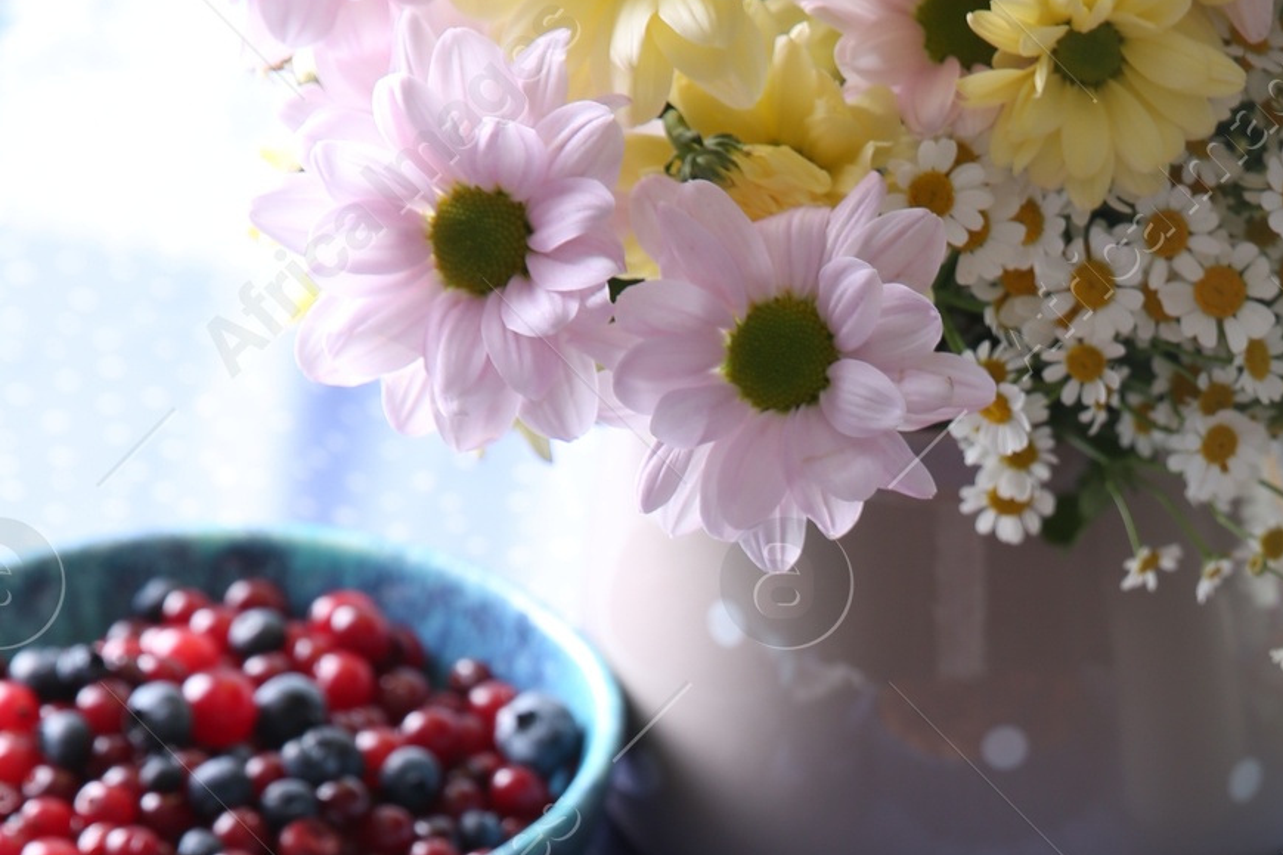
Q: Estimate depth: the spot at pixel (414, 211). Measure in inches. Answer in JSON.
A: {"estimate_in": 31.0}
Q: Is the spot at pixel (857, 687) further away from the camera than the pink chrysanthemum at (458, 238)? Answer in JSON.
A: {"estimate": true}
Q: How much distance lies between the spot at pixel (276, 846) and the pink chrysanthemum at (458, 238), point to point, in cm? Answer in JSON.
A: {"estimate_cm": 20.7}
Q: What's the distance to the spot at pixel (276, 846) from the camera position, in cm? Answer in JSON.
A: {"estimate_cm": 96.2}
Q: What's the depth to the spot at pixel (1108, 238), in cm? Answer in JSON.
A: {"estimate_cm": 82.7}
